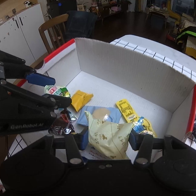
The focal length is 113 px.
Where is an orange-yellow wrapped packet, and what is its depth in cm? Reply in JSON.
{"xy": [80, 99], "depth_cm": 23.1}
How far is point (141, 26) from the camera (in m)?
2.207
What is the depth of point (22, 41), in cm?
104.6
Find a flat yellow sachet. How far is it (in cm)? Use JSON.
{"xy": [126, 110], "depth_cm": 22.9}
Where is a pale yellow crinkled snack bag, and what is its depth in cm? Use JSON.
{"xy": [108, 138], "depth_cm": 12.0}
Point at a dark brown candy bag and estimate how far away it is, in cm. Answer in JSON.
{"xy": [62, 124], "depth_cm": 19.9}
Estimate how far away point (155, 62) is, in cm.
17.3
